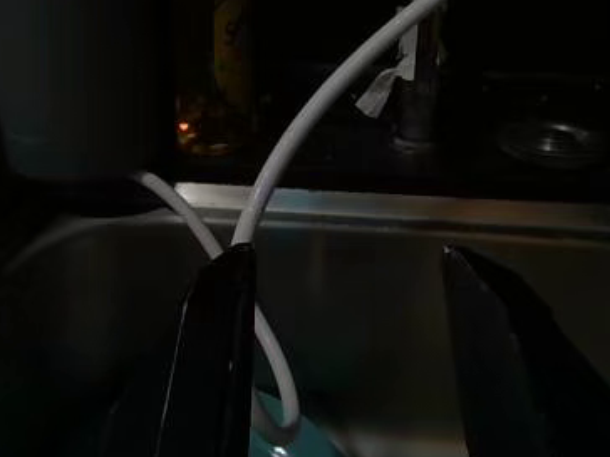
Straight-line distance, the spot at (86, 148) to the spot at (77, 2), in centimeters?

That's roughly 9.5 centimeters.

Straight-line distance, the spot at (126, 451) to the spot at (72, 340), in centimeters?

That's roughly 41.8 centimeters.

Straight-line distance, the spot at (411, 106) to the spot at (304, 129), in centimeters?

That's roughly 14.1 centimeters.

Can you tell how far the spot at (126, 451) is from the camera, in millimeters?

Roughly 70 millimeters.

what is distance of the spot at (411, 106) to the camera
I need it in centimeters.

Looks like 46.6 centimeters.

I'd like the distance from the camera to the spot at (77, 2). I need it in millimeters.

About 390 millimeters.

